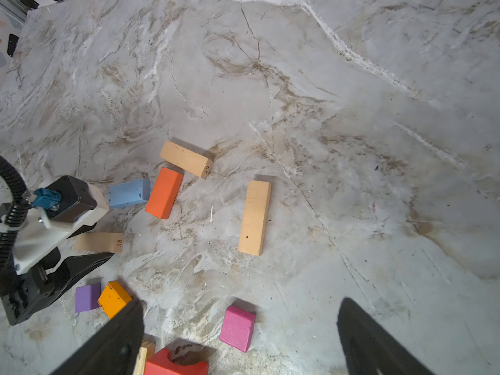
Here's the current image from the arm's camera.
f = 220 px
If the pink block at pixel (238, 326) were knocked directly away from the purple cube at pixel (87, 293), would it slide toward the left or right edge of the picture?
right
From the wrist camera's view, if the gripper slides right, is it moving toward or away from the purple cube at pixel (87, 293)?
away from
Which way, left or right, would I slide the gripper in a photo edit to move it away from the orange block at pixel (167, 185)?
right
